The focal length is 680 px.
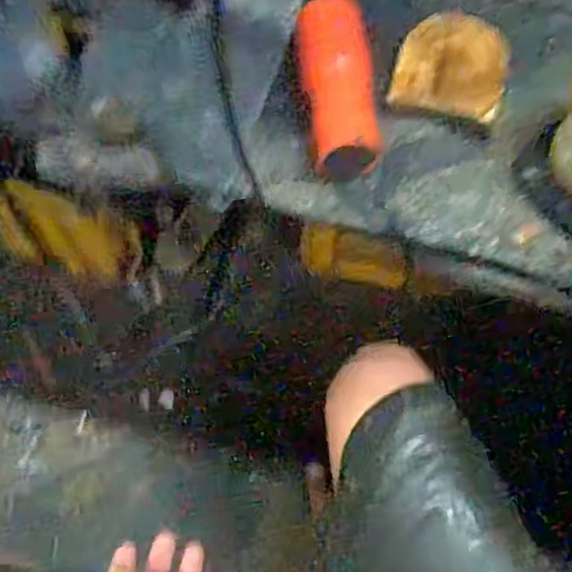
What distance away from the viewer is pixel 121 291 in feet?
1.802

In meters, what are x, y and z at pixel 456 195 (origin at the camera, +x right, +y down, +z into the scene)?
(0.116, -0.061, 0.467)

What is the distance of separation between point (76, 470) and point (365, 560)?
0.233m

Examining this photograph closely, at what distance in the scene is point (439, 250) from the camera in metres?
0.454

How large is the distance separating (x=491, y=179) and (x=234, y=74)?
0.217 metres

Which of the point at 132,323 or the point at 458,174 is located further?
the point at 132,323

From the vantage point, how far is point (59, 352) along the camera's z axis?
53.5 centimetres

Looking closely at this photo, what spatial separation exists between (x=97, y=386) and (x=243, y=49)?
0.944 feet

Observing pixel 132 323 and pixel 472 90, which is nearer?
pixel 472 90

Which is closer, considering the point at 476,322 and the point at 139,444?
the point at 476,322

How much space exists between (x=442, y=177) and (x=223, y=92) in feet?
0.620

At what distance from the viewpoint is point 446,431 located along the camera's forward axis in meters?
0.493

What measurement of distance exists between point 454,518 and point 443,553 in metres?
0.025

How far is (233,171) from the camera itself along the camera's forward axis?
56.5cm

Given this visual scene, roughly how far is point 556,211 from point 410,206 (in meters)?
0.094

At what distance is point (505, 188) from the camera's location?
0.463m

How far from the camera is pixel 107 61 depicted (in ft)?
1.738

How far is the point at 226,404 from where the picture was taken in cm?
56.0

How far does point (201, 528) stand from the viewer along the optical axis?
519 mm

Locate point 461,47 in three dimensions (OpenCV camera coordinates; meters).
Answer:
(0.125, -0.169, 0.494)

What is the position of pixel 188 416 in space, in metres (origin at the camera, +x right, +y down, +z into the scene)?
(-0.079, 0.106, 0.550)
